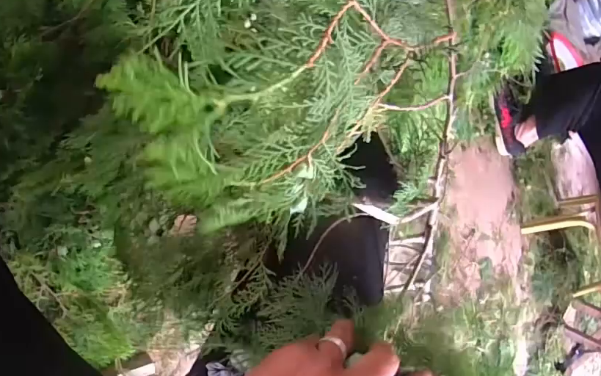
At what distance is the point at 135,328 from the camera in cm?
67.2

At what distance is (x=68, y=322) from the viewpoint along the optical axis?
2.005ft

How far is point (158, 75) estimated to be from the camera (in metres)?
0.16

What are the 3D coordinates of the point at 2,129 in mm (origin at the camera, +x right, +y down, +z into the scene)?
(-426, -102, 556)

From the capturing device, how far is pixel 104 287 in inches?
26.12

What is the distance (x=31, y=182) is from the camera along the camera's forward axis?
56.8cm

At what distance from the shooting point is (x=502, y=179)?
127.8 cm

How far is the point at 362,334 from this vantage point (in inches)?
11.92

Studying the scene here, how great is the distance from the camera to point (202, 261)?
39.9 centimetres

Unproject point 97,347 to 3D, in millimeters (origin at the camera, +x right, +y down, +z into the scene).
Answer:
(-312, 248, 620)

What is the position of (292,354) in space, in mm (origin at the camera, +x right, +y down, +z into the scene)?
(-2, 98, 258)

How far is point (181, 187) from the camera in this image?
11.05 inches
